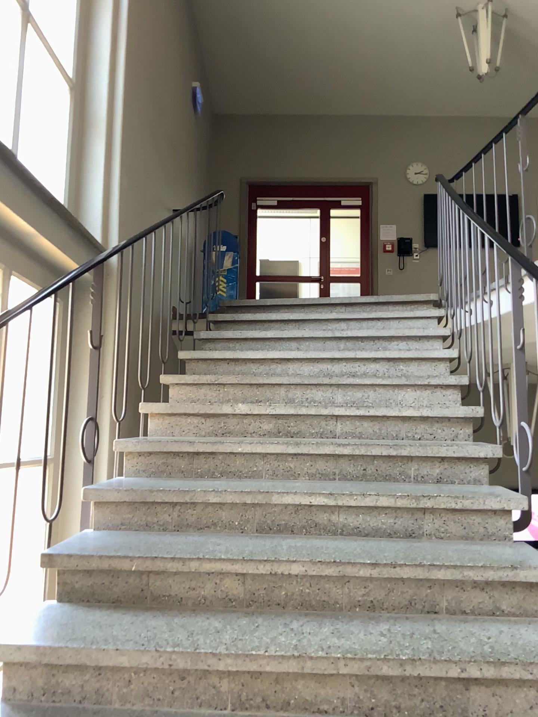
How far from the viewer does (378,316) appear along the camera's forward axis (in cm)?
405

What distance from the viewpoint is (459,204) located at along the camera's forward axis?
372cm

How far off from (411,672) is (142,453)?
1472mm

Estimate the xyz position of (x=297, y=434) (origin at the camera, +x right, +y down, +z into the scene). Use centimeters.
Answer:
(13, 38, 268)

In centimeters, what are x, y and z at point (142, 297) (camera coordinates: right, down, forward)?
(-67, -29, 321)

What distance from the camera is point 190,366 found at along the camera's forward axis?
333cm

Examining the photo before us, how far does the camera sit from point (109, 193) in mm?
3443

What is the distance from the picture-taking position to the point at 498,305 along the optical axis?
8.37ft

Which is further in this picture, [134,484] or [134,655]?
[134,484]

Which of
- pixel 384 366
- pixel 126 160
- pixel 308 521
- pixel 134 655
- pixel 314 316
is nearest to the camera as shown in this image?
pixel 134 655

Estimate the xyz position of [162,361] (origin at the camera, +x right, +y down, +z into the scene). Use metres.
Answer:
(-0.73, 0.07, 4.16)

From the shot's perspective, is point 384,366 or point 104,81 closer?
point 384,366

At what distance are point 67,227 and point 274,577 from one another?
1799 millimetres

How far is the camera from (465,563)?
1.82m

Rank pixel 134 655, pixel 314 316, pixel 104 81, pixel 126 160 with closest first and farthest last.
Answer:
pixel 134 655
pixel 104 81
pixel 126 160
pixel 314 316

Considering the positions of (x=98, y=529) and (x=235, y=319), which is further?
(x=235, y=319)

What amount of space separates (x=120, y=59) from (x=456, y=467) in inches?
117

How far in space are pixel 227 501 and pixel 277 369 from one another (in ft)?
3.74

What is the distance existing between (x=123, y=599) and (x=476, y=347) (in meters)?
1.81

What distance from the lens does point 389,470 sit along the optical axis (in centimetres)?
244

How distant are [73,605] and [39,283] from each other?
4.77 ft

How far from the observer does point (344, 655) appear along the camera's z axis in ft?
4.93

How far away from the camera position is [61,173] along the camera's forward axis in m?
3.13
